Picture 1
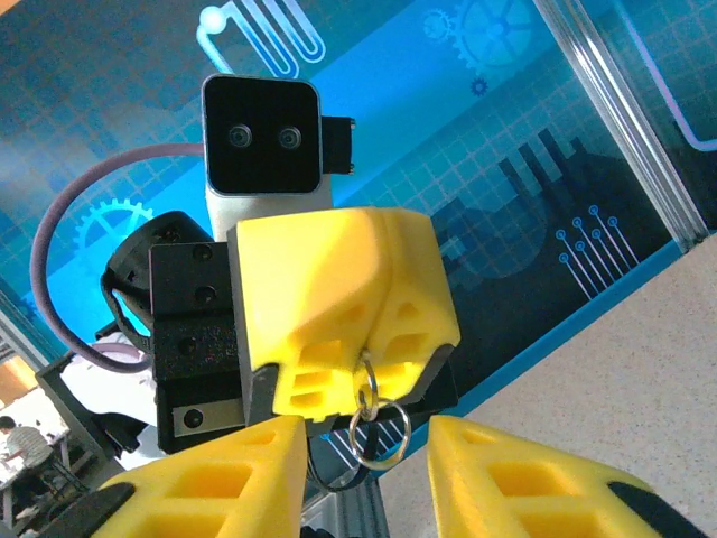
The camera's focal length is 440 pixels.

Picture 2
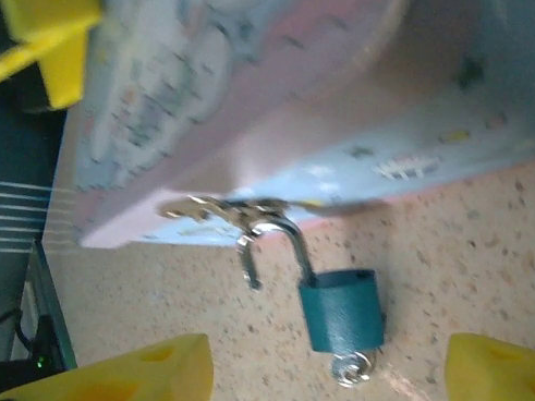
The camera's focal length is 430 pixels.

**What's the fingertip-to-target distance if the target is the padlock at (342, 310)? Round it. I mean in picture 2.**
approximately 4 cm

